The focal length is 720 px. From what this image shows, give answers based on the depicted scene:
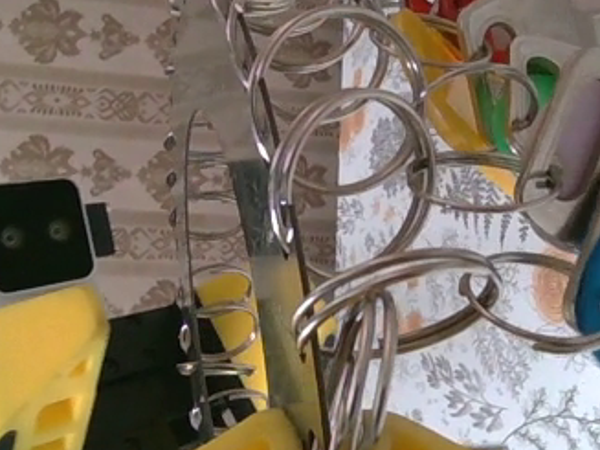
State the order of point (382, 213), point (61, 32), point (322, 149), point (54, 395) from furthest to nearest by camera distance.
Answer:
point (322, 149), point (61, 32), point (382, 213), point (54, 395)

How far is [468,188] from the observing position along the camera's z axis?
0.47 m

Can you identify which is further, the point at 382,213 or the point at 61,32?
the point at 61,32

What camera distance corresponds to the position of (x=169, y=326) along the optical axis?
0.923 ft

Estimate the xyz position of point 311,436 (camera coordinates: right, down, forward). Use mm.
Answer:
(1, 24, 83)

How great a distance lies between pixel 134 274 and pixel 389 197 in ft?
0.98

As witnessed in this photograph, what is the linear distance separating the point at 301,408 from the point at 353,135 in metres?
0.61

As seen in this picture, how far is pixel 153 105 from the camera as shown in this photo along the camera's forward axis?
0.76 meters

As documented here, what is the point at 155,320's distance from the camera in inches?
11.08

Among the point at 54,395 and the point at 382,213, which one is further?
the point at 382,213

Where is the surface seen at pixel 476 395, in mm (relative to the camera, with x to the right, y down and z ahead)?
(110, 106, 451)

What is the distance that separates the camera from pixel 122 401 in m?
0.26

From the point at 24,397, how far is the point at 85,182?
583 millimetres

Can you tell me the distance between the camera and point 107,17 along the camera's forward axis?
2.432 feet

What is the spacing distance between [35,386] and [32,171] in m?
0.59

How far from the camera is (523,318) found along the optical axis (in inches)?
15.91

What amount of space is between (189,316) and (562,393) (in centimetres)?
20.9

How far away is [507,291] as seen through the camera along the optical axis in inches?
16.58

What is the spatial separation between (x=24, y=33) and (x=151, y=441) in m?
0.58

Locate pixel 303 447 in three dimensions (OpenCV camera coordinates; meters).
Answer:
(0.000, 0.025, 0.082)

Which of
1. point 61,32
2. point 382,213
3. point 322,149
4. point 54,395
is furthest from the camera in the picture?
point 322,149

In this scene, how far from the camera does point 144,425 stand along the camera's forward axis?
257 millimetres

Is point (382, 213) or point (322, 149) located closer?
point (382, 213)
